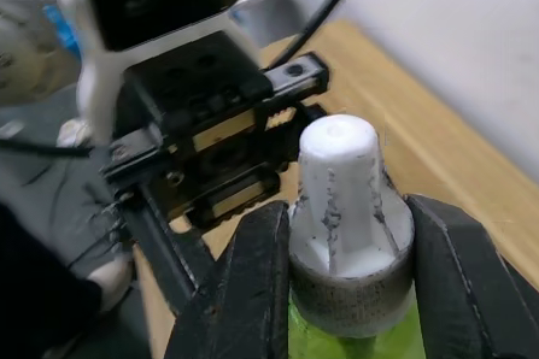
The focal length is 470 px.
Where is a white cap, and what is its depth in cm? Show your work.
Position in the image: (351, 222)
Opposite edges: (291, 225), (412, 225)
Apparent size = 412 - 291 = 121 px
Real size ≈ 2.3 cm
Depth = focal length * real size / apparent size = 470 * 2.3 / 121 = 8.9 cm
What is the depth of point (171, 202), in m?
0.137
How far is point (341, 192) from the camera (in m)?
0.079
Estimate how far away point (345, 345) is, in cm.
9.5
